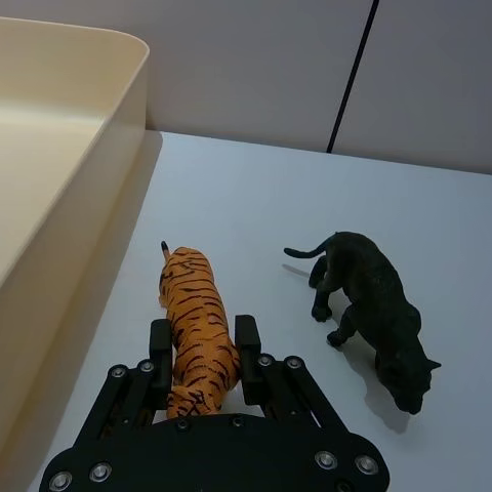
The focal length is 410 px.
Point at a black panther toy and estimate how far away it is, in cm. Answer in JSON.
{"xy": [371, 311], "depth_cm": 17.7}
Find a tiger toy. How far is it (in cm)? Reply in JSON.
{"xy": [193, 309], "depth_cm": 16.9}
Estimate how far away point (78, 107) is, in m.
0.359
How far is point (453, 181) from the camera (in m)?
0.341
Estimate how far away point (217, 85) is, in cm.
34.5
